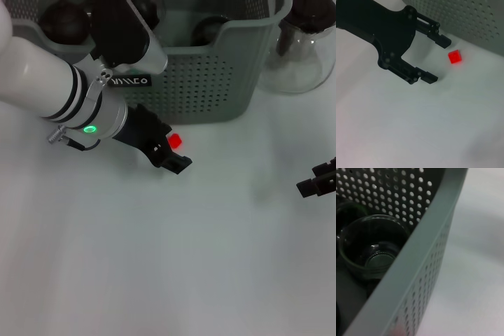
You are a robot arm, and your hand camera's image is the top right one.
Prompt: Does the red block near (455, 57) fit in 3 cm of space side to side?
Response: yes

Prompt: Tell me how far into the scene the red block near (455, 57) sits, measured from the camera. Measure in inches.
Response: 12.4 in

